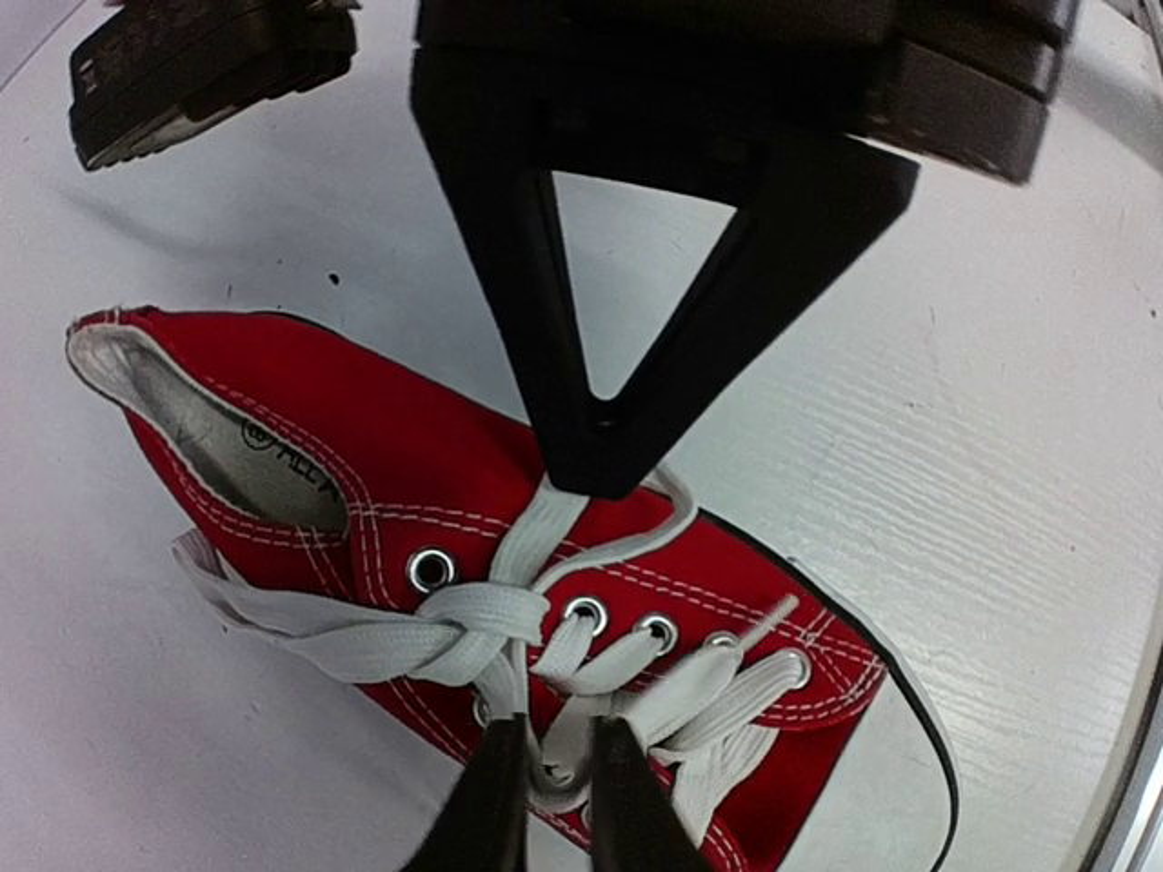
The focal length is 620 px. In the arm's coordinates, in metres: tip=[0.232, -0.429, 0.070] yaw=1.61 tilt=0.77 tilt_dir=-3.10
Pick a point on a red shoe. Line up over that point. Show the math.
Red shoe: at (357, 498)
Spot straight below the gripper: (568, 723)
Gap right in the image ≈ -0.042 m
Gap up in the image ≈ 0.043 m
Image right, in the arm's axes = (cos(yaw), sin(yaw)) = (cos(1.61), sin(1.61)) = (-0.039, 0.999)
Image up, in the arm's axes = (-sin(yaw), cos(yaw)) = (-0.999, -0.039)
Move = gap right × image right + gap up × image up = -0.042 × (-0.039, 0.999) + 0.043 × (-0.999, -0.039) = (-0.041, -0.044) m
New position = tip + move = (0.232, -0.429) + (-0.041, -0.044) = (0.191, -0.473) m
Length of the move = √((-0.041)² + (-0.044)²) = 0.060 m
Already lined up (within 0.02 m)? 0.060 ≥ 0.02, so no
